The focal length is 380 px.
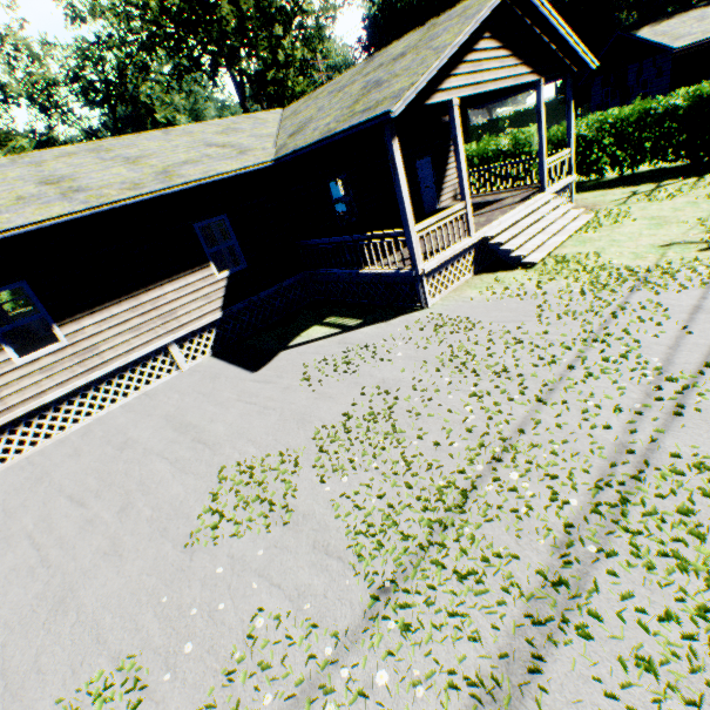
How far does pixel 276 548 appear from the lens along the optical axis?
458 centimetres

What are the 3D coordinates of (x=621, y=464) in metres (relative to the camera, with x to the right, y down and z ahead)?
(3.04, 1.25, 4.25)

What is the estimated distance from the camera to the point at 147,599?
14.7 ft

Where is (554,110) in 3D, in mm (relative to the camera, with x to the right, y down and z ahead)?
(38806, -47338, 73132)

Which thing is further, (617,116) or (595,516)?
(617,116)

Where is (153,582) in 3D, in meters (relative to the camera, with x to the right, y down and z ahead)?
(-2.50, 2.83, 4.65)

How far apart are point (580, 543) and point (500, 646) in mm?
1264

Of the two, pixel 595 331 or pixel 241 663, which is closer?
pixel 241 663

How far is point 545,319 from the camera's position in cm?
766

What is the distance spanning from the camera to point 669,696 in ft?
8.32

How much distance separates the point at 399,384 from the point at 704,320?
5.14m

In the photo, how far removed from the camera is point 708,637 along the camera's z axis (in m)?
2.77

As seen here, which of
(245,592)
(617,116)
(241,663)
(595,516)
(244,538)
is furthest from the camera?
(617,116)

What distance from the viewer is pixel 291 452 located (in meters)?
6.16

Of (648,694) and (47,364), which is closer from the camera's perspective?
(648,694)

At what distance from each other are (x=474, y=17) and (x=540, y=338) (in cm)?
737

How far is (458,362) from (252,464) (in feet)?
13.6

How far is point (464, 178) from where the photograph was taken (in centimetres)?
1004

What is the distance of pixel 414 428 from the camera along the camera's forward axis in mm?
5814

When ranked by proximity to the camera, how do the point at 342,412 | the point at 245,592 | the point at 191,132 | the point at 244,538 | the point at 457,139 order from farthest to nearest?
the point at 191,132, the point at 457,139, the point at 342,412, the point at 244,538, the point at 245,592

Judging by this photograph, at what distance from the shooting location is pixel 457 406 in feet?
19.7

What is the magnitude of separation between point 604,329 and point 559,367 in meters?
1.47

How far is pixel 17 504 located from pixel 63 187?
7002 mm
